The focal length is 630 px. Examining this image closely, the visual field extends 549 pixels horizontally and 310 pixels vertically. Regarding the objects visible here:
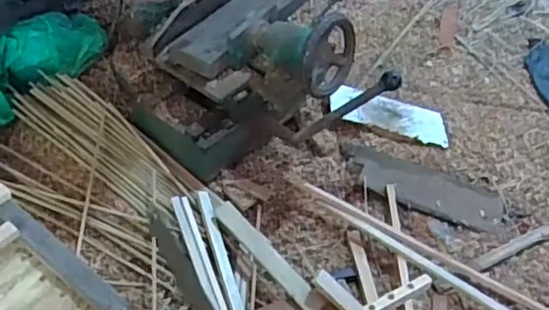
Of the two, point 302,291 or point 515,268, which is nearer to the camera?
point 302,291

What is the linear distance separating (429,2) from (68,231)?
3.185 feet

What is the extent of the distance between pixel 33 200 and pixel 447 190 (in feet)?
2.118

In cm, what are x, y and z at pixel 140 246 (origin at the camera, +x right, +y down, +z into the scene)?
(-18.9, 12.9, 88.5)

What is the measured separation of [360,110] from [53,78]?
1.724ft

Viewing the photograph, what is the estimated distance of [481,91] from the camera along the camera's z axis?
48.87 inches

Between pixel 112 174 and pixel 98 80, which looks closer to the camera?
pixel 112 174

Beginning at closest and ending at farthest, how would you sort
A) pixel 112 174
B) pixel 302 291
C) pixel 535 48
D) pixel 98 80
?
pixel 302 291 < pixel 112 174 < pixel 98 80 < pixel 535 48

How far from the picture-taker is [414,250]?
936 millimetres

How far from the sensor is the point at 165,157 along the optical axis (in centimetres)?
95.7

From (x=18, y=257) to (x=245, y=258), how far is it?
0.436m

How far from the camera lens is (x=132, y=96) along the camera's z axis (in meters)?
0.997

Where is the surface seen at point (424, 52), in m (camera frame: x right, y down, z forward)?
(0.309, -0.210, 1.289)

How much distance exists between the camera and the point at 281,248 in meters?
0.946

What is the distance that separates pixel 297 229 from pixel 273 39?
291 mm

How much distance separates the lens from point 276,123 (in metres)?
0.960

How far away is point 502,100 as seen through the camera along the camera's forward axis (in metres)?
1.226

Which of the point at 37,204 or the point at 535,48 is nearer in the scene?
the point at 37,204

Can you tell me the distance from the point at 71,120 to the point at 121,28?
0.607 ft

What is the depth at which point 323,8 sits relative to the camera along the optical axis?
4.326 ft

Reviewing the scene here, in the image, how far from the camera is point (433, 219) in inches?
39.76

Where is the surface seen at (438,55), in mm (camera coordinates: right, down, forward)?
(337, -204, 1290)

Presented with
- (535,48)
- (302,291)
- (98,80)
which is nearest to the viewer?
(302,291)
